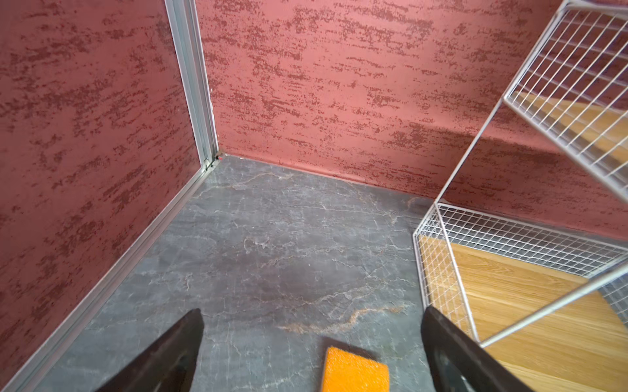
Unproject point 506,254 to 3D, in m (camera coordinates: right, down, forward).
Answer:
(0.348, 0.100, 0.394)

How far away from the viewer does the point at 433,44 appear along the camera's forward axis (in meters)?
0.344

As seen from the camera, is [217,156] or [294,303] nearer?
[294,303]

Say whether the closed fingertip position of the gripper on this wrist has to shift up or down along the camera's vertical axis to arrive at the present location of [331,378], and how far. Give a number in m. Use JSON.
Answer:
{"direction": "down", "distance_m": 0.125}

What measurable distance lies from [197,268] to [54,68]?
256 mm

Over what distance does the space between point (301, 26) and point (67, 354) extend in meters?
0.494

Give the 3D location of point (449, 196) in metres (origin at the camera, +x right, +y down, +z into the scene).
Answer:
(0.320, 0.005, 0.512)

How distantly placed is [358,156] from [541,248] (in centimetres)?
38.3

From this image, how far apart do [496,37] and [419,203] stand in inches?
11.13

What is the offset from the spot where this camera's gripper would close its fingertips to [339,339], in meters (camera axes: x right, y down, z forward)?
(0.035, 0.116, 0.177)

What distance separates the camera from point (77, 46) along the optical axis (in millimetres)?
243

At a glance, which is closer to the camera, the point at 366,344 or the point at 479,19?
the point at 366,344

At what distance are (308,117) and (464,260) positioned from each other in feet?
1.220

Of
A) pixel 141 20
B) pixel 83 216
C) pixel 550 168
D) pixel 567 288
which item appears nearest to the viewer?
pixel 83 216

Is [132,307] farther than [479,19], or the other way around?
[479,19]

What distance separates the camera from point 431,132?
0.428 m

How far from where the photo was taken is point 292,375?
0.791 feet

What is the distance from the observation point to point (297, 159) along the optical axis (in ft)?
1.721

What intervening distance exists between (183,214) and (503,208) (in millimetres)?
668

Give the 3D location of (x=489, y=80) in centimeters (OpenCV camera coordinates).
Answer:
(29.2, -17.5, 36.0)

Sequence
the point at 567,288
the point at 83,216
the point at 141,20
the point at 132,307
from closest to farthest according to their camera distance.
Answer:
1. the point at 132,307
2. the point at 83,216
3. the point at 141,20
4. the point at 567,288

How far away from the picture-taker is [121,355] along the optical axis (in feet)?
0.765

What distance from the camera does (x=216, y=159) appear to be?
20.45 inches

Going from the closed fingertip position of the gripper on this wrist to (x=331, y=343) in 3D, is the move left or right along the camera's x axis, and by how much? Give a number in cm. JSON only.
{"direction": "right", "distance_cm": 2.5}

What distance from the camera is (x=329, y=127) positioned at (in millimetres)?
460

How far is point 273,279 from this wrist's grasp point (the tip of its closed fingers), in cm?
23.5

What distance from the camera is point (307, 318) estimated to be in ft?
0.930
